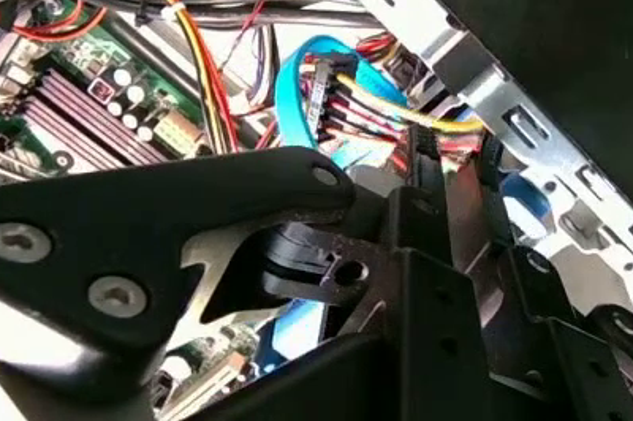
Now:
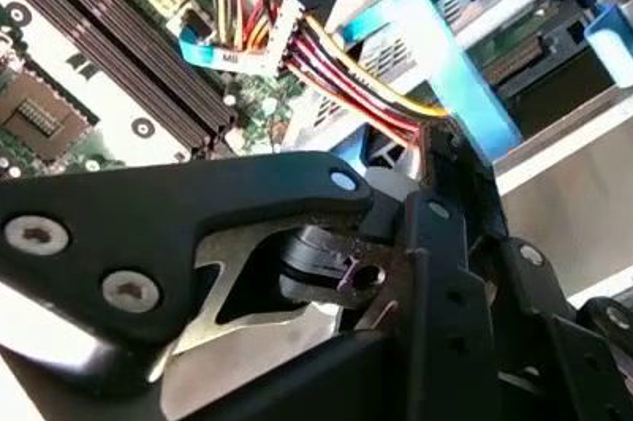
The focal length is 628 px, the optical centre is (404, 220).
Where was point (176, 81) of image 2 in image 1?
hidden
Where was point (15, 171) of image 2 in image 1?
hidden
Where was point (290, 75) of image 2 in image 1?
hidden
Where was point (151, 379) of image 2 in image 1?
on the gripper
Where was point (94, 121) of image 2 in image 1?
hidden
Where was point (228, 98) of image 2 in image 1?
hidden
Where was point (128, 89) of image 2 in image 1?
hidden
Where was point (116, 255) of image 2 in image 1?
on the gripper
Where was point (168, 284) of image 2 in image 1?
on the gripper
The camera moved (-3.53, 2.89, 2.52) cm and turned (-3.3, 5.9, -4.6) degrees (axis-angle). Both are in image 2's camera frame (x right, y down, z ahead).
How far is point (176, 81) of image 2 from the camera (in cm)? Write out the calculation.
In image 1: hidden, so can't triangulate
Depth by eye: about 30.3 cm
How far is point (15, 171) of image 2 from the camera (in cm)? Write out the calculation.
In image 1: hidden, so can't triangulate
Depth by eye: about 33.4 cm
